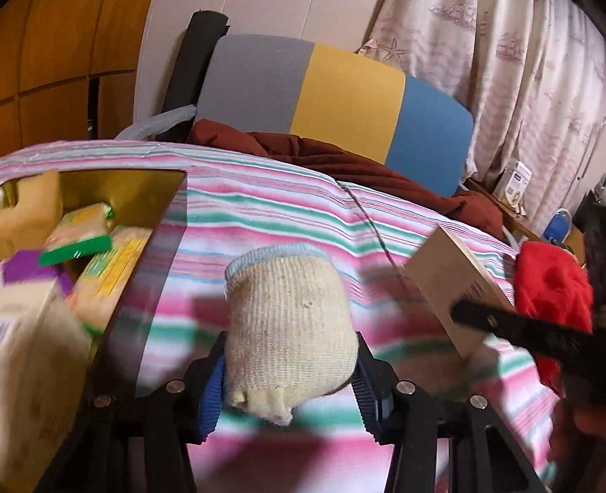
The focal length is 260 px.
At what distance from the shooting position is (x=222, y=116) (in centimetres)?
84.6

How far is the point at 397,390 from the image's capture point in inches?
2.81

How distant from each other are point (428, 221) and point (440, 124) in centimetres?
73.2

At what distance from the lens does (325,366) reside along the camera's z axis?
0.084 m

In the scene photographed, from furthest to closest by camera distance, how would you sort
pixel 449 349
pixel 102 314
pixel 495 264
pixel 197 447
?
pixel 495 264 → pixel 449 349 → pixel 102 314 → pixel 197 447

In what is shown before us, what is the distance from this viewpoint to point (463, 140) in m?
0.891

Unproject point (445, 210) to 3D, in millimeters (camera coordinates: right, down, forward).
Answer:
(298, -81, 478)

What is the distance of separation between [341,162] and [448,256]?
41.5 centimetres

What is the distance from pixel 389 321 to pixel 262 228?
0.468ft

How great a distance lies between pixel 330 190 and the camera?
37.9 centimetres

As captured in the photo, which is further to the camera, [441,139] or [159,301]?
[441,139]

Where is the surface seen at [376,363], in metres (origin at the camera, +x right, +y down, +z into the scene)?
(0.029, 0.044, 0.088)

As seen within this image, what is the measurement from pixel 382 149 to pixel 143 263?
3.129ft

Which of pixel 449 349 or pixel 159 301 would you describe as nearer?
pixel 159 301

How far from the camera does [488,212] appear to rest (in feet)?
1.647

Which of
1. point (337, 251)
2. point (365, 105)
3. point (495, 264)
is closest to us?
point (337, 251)

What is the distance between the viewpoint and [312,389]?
0.263ft

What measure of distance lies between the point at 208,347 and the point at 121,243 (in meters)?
0.103

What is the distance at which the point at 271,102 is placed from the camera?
0.827 m

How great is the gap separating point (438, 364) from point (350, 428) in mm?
93

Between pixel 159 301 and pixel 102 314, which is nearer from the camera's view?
pixel 102 314

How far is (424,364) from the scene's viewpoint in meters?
0.160

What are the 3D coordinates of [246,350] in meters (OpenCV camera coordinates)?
(-0.020, 0.036, 0.083)
